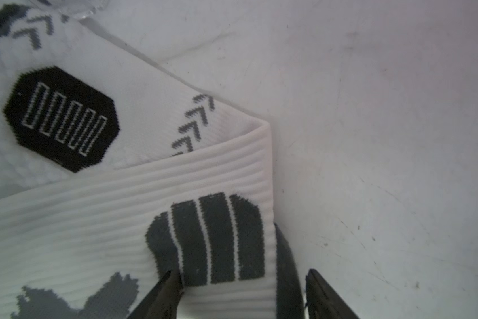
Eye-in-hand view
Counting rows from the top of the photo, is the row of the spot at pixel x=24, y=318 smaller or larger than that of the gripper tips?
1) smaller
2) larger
2)

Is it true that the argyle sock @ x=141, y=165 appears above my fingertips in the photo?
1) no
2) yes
2)

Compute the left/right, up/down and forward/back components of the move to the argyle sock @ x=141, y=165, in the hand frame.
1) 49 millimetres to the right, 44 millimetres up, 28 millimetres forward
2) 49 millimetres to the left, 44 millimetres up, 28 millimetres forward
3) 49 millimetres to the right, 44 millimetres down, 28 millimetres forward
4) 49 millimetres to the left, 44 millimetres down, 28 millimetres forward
2)

